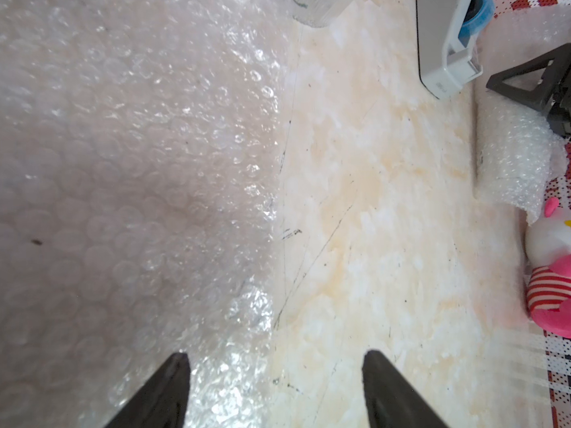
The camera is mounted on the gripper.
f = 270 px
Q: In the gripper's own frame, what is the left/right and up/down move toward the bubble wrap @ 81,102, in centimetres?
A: Left: 7.5 cm and up: 7.6 cm.
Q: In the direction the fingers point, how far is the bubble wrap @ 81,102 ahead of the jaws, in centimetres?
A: 5.0 cm.
